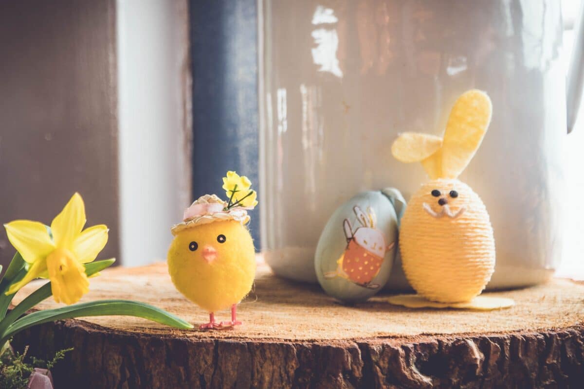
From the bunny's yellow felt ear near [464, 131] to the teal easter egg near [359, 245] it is 8.5 cm.
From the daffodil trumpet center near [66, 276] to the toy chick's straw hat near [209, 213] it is 8.1 cm.
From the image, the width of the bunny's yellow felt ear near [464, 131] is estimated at 2.0 cm.
